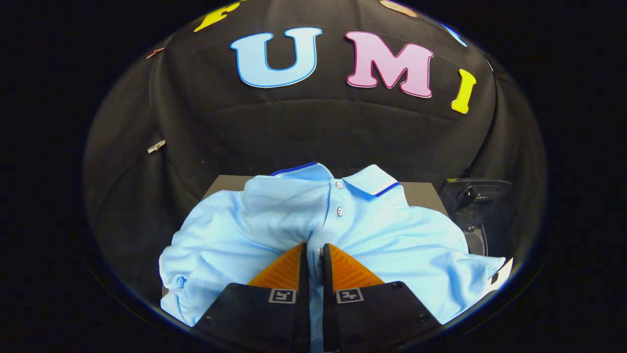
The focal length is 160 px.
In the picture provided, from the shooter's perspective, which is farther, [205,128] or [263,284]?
[205,128]

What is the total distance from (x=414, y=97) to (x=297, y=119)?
0.513 metres

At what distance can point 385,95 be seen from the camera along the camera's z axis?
1.634ft

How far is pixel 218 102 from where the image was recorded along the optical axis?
500 millimetres

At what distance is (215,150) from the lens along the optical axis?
2.221ft

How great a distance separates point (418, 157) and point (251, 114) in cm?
82.0

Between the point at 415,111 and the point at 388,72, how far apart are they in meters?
0.227

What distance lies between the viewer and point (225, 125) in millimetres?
585

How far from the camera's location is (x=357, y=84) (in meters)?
0.478

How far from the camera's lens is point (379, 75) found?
43.8 cm

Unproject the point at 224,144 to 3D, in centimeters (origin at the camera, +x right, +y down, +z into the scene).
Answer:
(-45.6, -19.5, 65.5)

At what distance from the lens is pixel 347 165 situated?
74.4 cm

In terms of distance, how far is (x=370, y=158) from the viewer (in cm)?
70.9

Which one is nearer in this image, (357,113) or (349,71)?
(349,71)

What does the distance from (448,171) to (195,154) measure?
60.01 inches

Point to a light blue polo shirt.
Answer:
(391, 230)

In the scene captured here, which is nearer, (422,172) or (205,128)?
(205,128)

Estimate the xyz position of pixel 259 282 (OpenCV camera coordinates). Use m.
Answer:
(-0.039, 0.079, 0.077)
